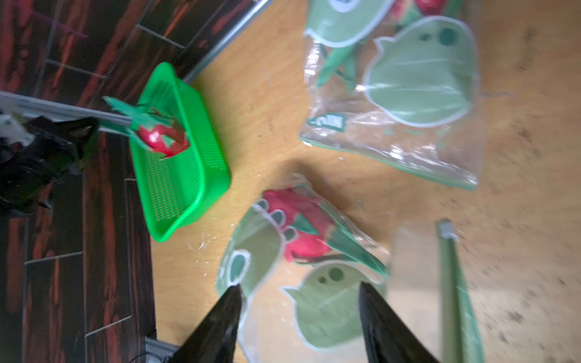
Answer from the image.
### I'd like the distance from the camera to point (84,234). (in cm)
Approximately 65.8 cm

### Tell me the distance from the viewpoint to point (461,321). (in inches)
Approximately 4.9 in

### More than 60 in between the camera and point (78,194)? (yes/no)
No

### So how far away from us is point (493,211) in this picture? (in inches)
Approximately 9.2 in

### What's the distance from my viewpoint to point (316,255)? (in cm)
Approximately 24.9 cm

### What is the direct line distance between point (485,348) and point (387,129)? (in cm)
Approximately 26.4 cm

